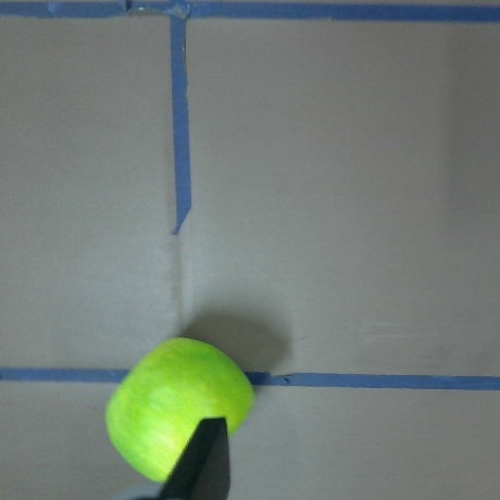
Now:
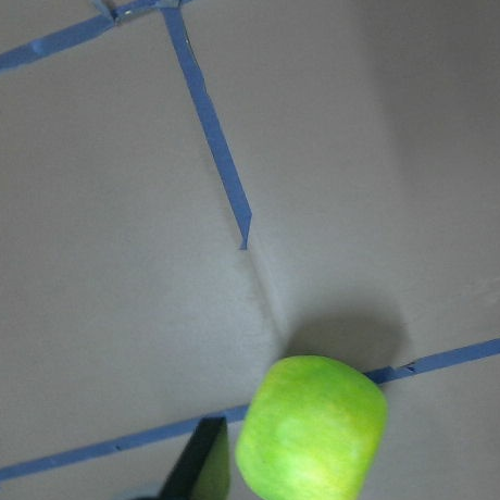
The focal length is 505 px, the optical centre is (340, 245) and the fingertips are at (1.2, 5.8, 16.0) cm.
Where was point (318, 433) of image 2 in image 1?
[184, 405]
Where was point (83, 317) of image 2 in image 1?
[9, 249]
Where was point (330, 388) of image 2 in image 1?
[208, 371]
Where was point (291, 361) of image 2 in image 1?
[184, 341]
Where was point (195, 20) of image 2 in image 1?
[196, 34]
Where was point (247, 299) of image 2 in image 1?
[163, 278]
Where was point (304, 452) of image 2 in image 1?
[168, 418]
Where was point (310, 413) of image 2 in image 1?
[183, 387]
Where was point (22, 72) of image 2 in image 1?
[31, 22]
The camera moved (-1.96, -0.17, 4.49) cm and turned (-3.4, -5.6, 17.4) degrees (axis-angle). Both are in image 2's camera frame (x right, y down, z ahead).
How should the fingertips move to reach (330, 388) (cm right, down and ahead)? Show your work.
Match in image 1: (208, 371)
Lens distortion: small
Without the rotation = (208, 371) rotated by (3.4, 5.6, -17.4) degrees = (298, 363)
Shift in x = 298 - 330 = -32 px
Pixels from centre = 298 - 340 = -42 px
Depth = (focal length * move right - pixels from centre * move ahead) / shift = (505 * (-1.96) - (-42) * 4.49) / (-32) = (-989.8 - (-188.58)) / (-32) = -801.22 / (-32) = 25.0 cm
Right of the camera = (x - centre x) * depth / focal length = (330 - 340) * 25.0 / 505 = -0.5 cm
Down from the camera = (y - centre y) * depth / focal length = (388 - 245) * 25.0 / 505 = 7.1 cm
Offset = (right, down, depth) - fingertips = (-0.5, 7.1, 25.0) - (1.2, 5.8, 16.0) = (-1.7, 1.3, 9.0) cm
If I closed now, would that point be between the fingertips? no
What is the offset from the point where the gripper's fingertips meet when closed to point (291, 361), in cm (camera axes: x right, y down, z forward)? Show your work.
Match in image 1: (184, 341)
Lens distortion: small
Without the rotation = (184, 341) rotated by (3.4, 5.6, -17.4) degrees = (267, 342)
Shift in x = 267 - 291 = -24 px
Pixels from centre = 267 - 340 = -73 px
Depth = (focal length * move right - pixels from centre * move ahead) / shift = (505 * (-1.96) - (-73) * 4.49) / (-24) = (-989.8 - (-327.77)) / (-24) = -662.03 / (-24) = 27.6 cm
Right of the camera = (x - centre x) * depth / focal length = (291 - 340) * 27.6 / 505 = -2.7 cm
Down from the camera = (y - centre y) * depth / focal length = (361 - 245) * 27.6 / 505 = 6.3 cm
Offset = (right, down, depth) - fingertips = (-2.7, 6.3, 27.6) - (1.2, 5.8, 16.0) = (-3.9, 0.5, 11.6) cm
If I closed now, would that point be between the fingertips? no
